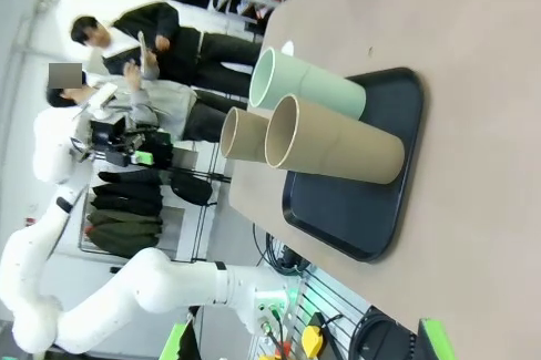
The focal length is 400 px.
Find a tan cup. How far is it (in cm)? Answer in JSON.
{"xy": [310, 139], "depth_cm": 42.0}
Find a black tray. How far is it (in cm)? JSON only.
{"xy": [350, 214], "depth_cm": 58.2}
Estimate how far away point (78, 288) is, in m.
3.90
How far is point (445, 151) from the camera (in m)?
0.43
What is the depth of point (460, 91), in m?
0.41
